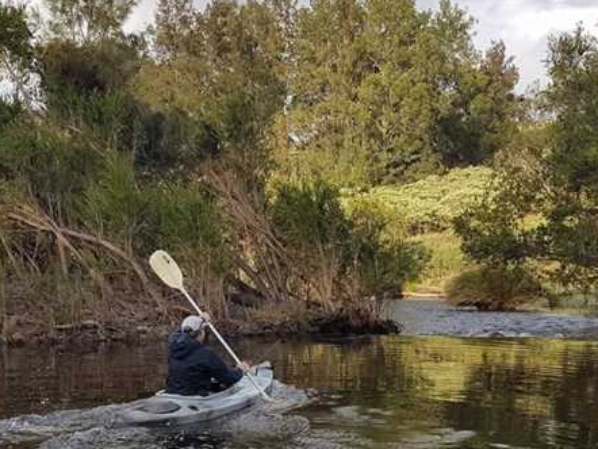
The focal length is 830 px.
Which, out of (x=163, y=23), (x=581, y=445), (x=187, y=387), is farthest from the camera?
(x=163, y=23)

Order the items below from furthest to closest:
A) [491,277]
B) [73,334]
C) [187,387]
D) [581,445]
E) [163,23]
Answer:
1. [163,23]
2. [491,277]
3. [73,334]
4. [187,387]
5. [581,445]

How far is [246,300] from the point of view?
2237cm

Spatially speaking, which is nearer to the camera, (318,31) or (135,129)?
(135,129)

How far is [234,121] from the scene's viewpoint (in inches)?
915

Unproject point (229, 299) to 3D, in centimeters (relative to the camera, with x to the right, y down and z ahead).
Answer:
(-187, 202, 2209)

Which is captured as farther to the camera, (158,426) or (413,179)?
(413,179)

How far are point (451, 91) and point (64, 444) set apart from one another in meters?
50.0

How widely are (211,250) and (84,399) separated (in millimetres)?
9204

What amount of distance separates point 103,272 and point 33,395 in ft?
32.1

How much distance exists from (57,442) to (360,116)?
45134 mm

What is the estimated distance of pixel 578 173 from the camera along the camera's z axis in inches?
887

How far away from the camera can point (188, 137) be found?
24.0 m

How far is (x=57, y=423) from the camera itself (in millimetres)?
8913

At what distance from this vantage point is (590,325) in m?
23.0

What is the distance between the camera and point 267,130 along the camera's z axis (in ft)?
79.2

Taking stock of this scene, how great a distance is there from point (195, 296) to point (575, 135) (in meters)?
11.0

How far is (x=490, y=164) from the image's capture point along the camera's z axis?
52307mm

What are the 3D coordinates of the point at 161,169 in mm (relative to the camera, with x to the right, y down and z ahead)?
(-4031, -1587, 24418)

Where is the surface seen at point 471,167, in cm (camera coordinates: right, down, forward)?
(1099, -362, 5351)

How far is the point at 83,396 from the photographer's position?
11.5 metres

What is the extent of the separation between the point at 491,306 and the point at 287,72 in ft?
96.8

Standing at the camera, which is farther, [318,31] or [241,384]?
[318,31]
